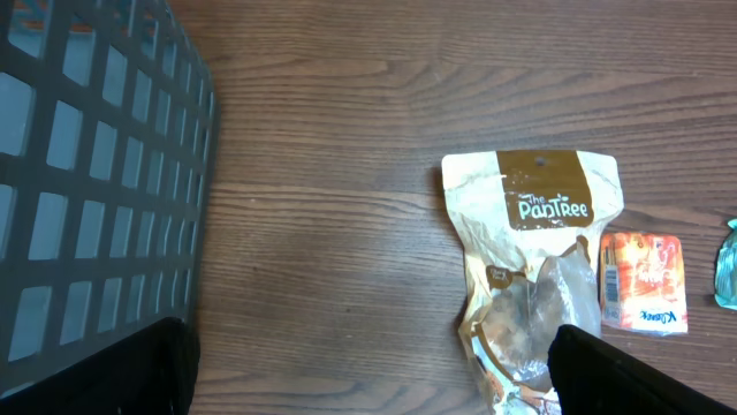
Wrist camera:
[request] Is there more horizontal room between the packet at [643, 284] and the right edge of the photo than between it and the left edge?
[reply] no
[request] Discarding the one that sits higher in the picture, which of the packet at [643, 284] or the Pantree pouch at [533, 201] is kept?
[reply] the packet
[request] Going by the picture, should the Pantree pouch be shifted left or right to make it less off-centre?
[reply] left
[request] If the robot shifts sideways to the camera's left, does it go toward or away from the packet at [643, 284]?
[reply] away from
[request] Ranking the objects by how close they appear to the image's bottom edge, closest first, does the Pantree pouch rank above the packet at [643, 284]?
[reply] no
